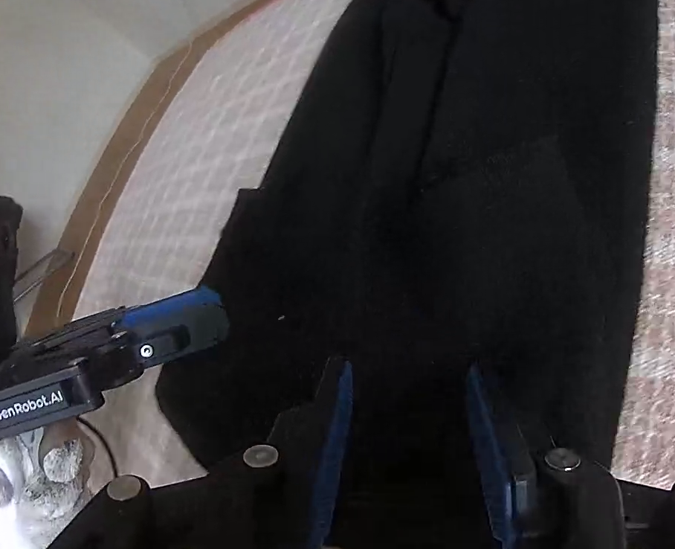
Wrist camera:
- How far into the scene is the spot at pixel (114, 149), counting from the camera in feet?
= 7.5
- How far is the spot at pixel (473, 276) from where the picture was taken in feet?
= 0.5
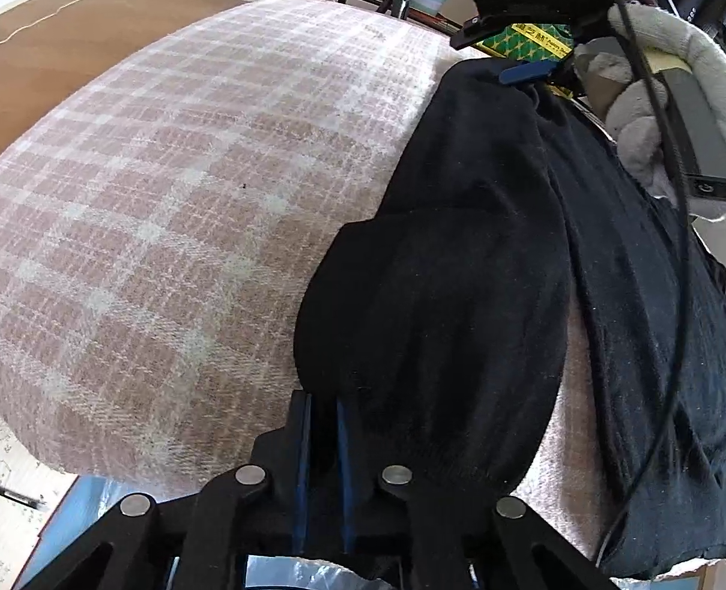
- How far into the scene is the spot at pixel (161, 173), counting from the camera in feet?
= 0.5
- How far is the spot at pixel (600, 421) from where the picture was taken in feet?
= 0.5
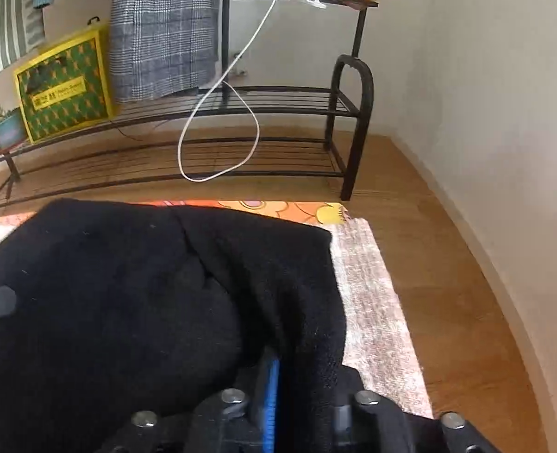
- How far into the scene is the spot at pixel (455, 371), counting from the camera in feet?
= 1.5
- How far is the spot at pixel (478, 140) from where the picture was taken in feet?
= 2.3
